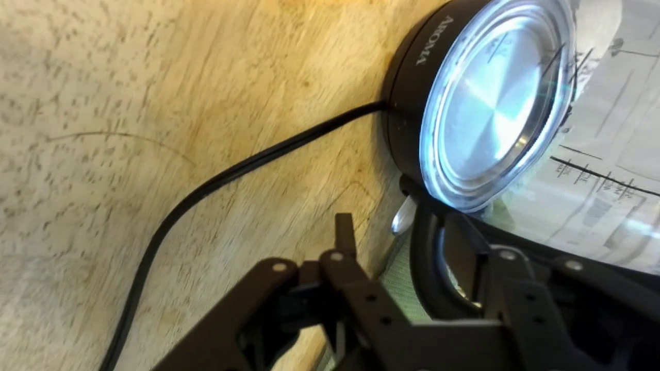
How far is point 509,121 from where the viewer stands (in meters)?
0.280

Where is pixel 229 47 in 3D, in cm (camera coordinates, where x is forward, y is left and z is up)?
(20.0, 5.4, 7.4)

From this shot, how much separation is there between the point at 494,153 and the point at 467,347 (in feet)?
0.739

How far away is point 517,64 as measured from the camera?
25.7 centimetres

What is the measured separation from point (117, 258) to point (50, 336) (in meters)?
0.058

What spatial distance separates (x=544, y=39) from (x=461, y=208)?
5.03 inches

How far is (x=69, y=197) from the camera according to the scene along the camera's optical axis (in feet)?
0.625

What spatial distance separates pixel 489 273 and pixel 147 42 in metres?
0.178

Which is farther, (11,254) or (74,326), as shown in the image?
(74,326)

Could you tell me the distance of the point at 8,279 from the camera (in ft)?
0.629

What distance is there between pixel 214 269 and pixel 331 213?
94 mm

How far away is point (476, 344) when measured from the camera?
0.088 metres

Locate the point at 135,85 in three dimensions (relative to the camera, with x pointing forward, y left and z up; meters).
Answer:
(0.185, 0.096, 0.050)

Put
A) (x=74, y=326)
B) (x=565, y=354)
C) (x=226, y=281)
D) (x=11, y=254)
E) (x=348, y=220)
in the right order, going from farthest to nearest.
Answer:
(x=226, y=281) → (x=74, y=326) → (x=11, y=254) → (x=348, y=220) → (x=565, y=354)

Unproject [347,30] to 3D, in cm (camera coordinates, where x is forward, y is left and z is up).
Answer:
(23.4, -1.0, 9.7)

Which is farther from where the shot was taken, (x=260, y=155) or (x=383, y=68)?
(x=383, y=68)

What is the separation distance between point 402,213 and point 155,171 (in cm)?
17.7

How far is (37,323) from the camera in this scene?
0.686ft

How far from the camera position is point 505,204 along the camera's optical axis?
13.15 inches

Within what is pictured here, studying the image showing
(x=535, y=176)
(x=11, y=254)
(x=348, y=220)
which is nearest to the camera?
(x=348, y=220)

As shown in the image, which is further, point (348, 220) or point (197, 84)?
point (197, 84)

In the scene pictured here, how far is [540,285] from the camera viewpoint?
0.329 ft

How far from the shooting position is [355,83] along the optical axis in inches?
9.98
